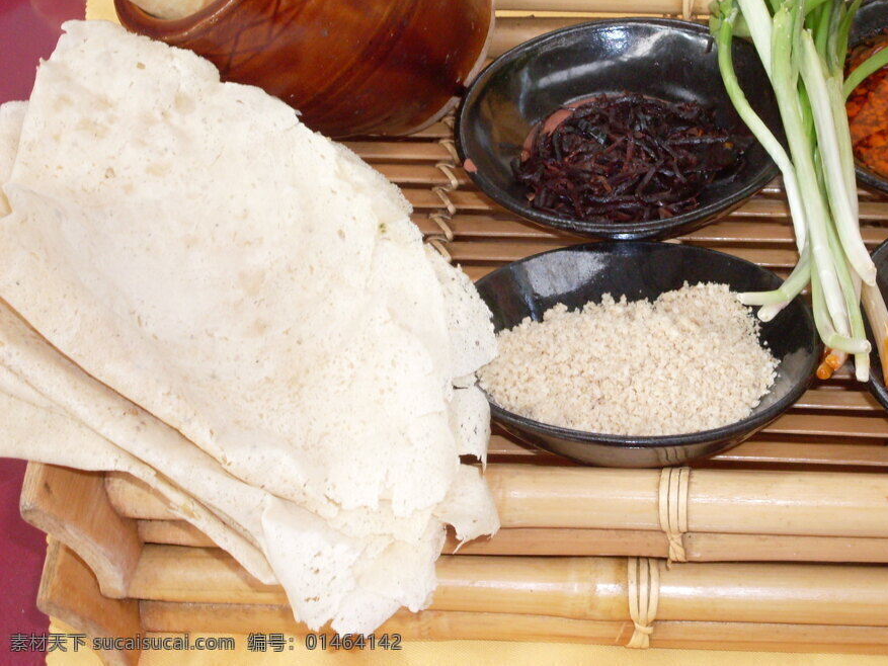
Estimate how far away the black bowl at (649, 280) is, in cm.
55.8
